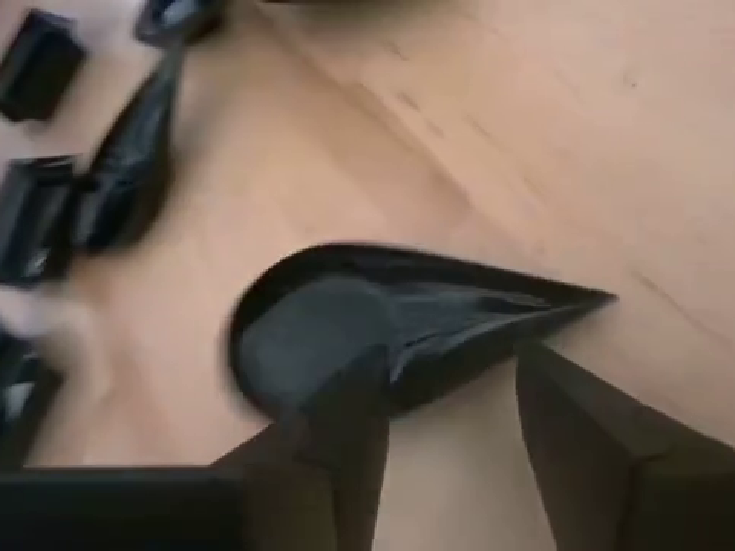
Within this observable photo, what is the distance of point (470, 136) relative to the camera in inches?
5.68

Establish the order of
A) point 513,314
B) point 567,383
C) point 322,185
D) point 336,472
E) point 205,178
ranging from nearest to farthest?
point 336,472
point 567,383
point 513,314
point 322,185
point 205,178

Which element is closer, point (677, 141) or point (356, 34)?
point (677, 141)

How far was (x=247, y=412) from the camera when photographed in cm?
15.8

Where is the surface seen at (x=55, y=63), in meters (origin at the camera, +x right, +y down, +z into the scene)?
(-0.169, -0.116, 0.285)

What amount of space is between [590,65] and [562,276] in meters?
0.061

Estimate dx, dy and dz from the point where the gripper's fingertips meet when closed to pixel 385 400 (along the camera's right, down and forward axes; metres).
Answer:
(-0.017, 0.002, -0.021)

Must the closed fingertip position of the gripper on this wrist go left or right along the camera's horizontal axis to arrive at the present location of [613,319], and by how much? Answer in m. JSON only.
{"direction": "right", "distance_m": 0.037}

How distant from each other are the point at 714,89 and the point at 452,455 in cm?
11.0

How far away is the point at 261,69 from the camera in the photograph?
20.4 cm

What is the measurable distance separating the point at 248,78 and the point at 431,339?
0.147 m

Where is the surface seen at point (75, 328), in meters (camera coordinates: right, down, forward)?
(-0.122, 0.022, 0.219)

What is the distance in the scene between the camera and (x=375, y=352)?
9.5cm

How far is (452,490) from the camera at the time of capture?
0.120 meters

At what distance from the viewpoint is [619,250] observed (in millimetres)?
114

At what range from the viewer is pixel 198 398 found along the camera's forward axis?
6.75 inches

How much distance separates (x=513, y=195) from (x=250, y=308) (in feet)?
0.259

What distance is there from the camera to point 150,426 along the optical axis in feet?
0.588

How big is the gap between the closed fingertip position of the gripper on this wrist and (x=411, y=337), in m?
0.013

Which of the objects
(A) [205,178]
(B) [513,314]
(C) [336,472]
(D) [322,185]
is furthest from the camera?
(A) [205,178]

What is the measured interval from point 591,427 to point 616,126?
3.44 inches

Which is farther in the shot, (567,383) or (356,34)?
(356,34)

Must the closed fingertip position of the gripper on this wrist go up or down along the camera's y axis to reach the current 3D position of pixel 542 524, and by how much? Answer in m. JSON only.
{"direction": "down", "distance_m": 0.036}

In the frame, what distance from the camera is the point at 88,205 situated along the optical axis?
0.217 meters

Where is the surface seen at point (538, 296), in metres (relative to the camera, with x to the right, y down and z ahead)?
(0.040, 0.005, 0.113)

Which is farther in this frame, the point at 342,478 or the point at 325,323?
the point at 325,323

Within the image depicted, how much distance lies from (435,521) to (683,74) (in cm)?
12.7
